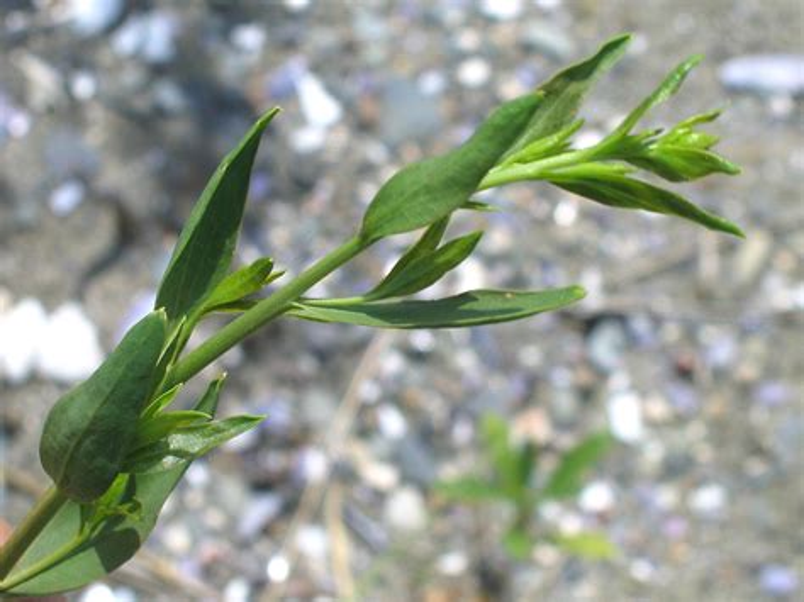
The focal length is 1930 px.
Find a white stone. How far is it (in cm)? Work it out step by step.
Position in the image: (68, 346)
Opposite edges: (65, 382), (75, 304)
Apparent size = √((75 − 65)² + (382 − 304)²) = 79 px
True size ≈ 1.5 cm
Distance from the camera = focal length × true size / apparent size = 1930 × 1.5 / 79 = 36.6 cm
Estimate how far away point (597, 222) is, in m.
0.434
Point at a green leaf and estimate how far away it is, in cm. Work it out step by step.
Position in the image: (441, 307)
Opposite edges: (289, 314), (584, 294)
Apparent size = √((584 − 289)² + (314 − 294)²) = 296 px
True size ≈ 3.1 cm
Distance from the camera = focal length × true size / apparent size = 1930 × 3.1 / 296 = 20.2 cm
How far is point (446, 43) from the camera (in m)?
0.459
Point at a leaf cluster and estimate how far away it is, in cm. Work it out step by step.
Position in the image: (531, 487)
Opposite edges: (482, 453), (614, 548)
Apparent size = √((614 − 482)² + (548 − 453)²) = 163 px
True size ≈ 3.1 cm
Distance from the camera = focal length × true size / apparent size = 1930 × 3.1 / 163 = 36.7 cm
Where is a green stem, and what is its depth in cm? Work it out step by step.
Position in the image: (262, 312)
Opposite edges: (163, 385), (365, 239)
Apparent size = √((365 − 163)² + (385 − 239)²) = 249 px
True size ≈ 2.5 cm
Distance from the camera = focal length × true size / apparent size = 1930 × 2.5 / 249 = 19.4 cm
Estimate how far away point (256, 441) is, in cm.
38.5
